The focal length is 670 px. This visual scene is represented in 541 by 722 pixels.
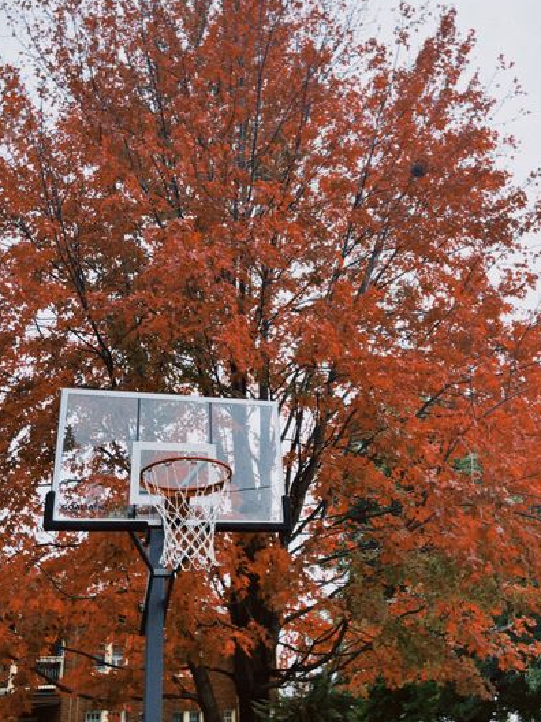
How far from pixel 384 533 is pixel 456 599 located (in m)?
0.96

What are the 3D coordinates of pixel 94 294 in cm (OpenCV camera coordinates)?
(-192, -72, 729)

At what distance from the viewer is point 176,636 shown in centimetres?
728

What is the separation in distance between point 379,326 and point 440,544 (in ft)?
9.95

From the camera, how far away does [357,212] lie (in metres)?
8.74

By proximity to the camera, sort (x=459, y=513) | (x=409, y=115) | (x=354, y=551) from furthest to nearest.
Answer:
(x=409, y=115) → (x=354, y=551) → (x=459, y=513)

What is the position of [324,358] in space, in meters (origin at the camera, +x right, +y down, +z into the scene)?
(0.59, -0.02, 7.30)

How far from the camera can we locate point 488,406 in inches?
305

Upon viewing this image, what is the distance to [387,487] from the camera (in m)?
7.32

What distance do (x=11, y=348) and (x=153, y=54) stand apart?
15.8 feet

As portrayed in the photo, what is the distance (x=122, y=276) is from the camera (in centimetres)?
844

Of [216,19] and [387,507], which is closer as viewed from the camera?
[387,507]

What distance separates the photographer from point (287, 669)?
8.38 meters

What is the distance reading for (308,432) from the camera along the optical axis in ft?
30.0

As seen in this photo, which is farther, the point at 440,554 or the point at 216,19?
the point at 216,19

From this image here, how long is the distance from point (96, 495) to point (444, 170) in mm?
6023

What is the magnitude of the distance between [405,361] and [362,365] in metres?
0.58

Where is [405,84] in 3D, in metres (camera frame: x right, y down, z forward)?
(1.98, -4.07, 9.82)

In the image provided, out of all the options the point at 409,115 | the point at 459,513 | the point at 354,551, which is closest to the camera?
the point at 459,513

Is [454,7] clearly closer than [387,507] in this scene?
No

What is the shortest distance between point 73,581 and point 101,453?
1.42m

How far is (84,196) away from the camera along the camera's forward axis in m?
8.73

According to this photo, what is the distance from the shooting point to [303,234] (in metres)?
8.68
